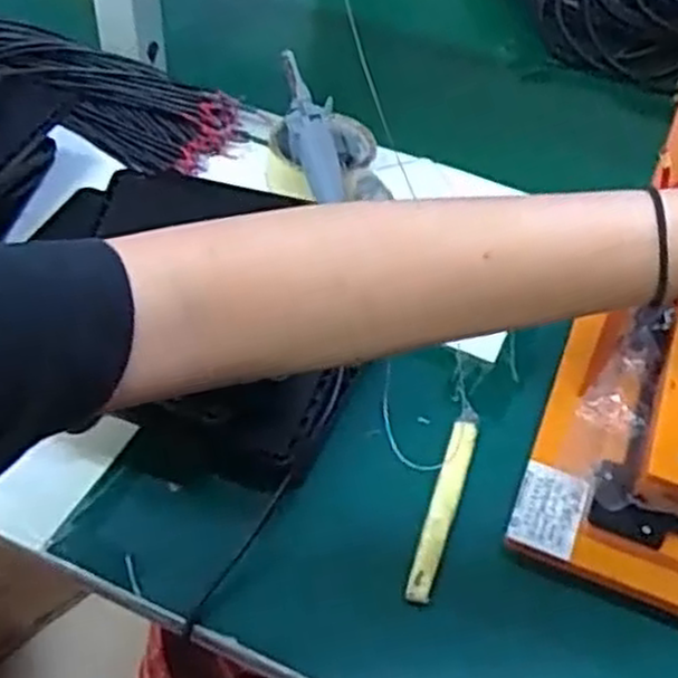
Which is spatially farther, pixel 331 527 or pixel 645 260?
pixel 331 527

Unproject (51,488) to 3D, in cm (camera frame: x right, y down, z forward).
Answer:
(-16.4, 8.5, 50.4)

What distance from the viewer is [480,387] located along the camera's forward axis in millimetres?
582

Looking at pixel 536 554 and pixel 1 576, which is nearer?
pixel 536 554

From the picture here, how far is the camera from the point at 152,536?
49.2 centimetres

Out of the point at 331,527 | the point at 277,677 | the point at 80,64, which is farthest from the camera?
the point at 80,64

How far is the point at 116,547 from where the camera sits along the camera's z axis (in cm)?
48.8

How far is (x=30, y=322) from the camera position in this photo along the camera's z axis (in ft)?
0.943

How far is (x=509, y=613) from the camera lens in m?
0.486

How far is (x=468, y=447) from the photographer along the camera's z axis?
536 millimetres

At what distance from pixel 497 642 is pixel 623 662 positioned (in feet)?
0.227

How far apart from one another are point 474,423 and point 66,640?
889 mm

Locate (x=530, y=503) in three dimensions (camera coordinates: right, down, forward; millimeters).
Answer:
(109, 93, 496)

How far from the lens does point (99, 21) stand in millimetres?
1015

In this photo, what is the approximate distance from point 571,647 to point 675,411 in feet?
0.472

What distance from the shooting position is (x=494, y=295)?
0.307 m

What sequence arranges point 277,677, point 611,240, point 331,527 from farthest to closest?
point 331,527
point 277,677
point 611,240

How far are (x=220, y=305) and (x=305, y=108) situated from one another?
0.382 meters

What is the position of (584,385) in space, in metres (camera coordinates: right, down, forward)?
(0.154, 0.029, 0.538)

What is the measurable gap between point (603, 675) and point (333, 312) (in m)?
0.299

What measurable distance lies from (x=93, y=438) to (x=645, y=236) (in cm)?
35.9

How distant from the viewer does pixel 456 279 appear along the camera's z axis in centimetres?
30.4

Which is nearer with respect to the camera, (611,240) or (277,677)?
(611,240)
